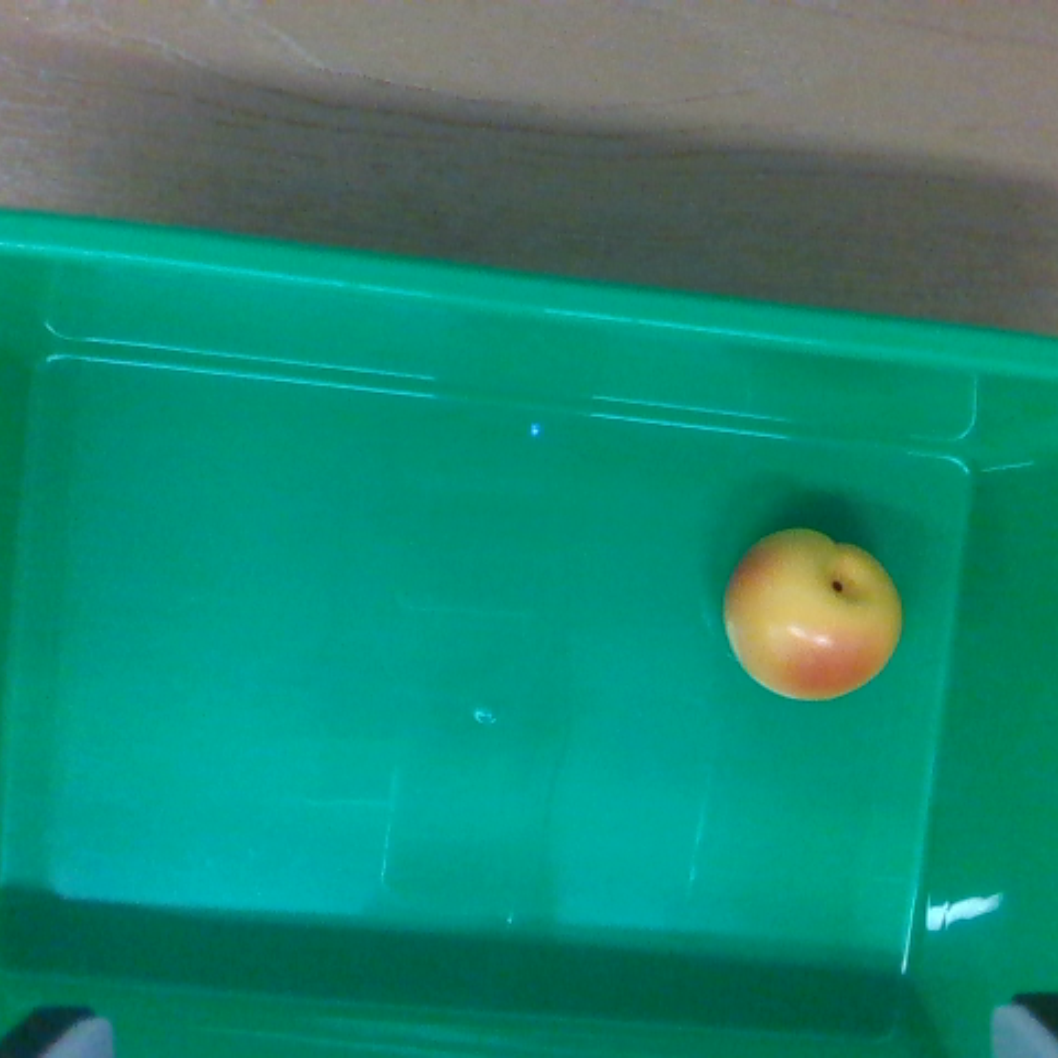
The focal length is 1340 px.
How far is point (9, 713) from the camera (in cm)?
49.0
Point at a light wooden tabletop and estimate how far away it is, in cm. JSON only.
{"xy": [576, 89], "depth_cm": 48.9}
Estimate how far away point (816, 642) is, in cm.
45.4
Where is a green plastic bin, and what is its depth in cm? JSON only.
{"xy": [510, 287], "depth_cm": 36.6}
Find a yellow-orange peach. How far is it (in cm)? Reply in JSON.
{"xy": [812, 613], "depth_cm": 45.4}
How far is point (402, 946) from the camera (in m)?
0.508
